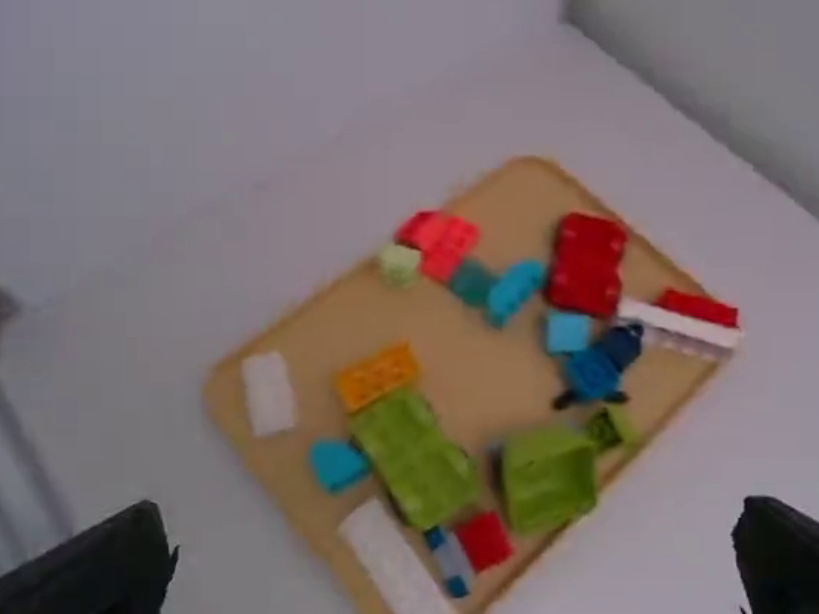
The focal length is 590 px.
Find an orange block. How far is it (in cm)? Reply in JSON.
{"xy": [375, 378], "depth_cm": 44.3}
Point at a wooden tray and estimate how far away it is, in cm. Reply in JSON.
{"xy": [470, 363], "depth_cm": 47.8}
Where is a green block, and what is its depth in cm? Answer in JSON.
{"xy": [414, 452], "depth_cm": 42.0}
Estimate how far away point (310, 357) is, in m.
0.471
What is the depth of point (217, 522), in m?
0.413
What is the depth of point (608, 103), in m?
0.631
